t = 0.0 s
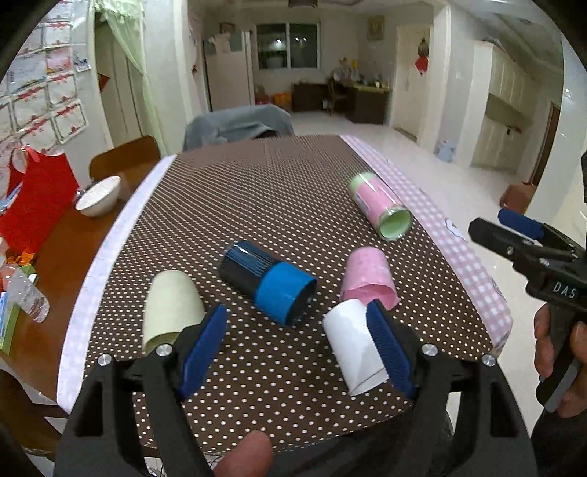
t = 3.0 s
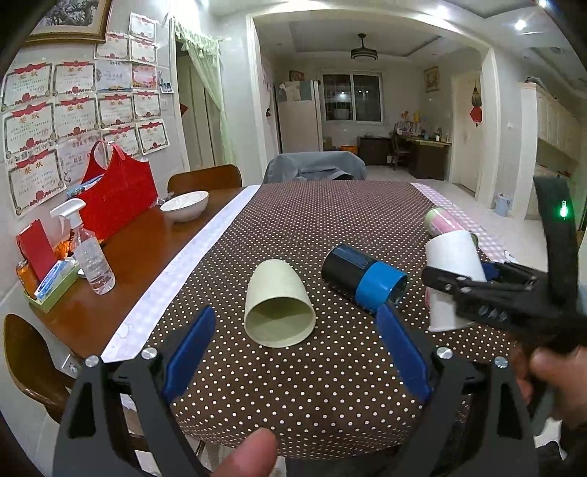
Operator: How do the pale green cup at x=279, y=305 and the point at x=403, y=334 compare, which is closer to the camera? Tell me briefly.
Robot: The point at x=403, y=334, it seems.
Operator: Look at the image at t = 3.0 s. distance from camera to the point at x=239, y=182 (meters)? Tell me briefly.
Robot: It's roughly 1.027 m from the lens.
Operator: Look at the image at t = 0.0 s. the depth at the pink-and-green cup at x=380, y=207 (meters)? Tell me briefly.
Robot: Roughly 0.339 m.
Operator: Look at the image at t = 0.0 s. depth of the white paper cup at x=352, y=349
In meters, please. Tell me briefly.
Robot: The depth is 0.189 m.
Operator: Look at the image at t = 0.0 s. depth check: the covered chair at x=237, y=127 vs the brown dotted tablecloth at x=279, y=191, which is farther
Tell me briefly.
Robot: The farther one is the covered chair.
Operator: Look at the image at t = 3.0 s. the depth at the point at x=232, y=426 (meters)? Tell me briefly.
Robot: Its depth is about 0.166 m.
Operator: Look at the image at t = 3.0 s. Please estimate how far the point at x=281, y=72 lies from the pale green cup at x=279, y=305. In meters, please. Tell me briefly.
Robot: Around 4.367 m.
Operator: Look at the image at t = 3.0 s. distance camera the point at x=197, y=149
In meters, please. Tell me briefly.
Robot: Looks like 2.113 m.
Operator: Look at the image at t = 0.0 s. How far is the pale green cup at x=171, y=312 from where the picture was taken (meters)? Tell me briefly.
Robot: That's 0.195 m.
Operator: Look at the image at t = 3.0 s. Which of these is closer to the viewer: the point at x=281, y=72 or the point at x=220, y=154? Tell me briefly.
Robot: It looks like the point at x=220, y=154 is nearer.
